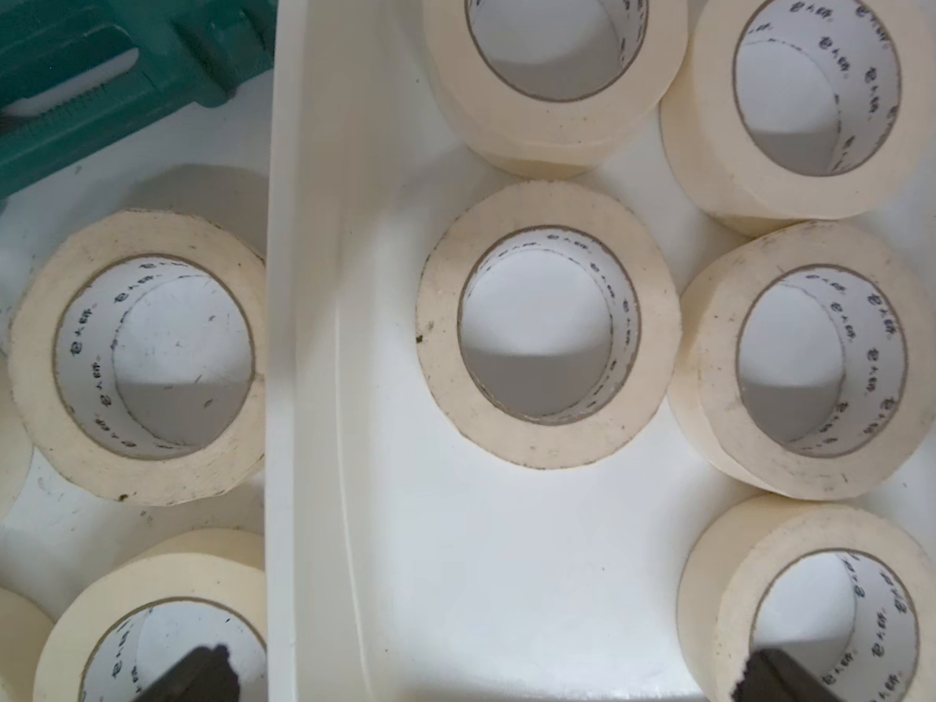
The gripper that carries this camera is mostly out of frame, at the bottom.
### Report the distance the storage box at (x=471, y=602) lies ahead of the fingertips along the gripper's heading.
Approximately 0.122 m

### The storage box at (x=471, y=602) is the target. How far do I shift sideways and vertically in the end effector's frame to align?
Left 0.008 m; down 0.122 m

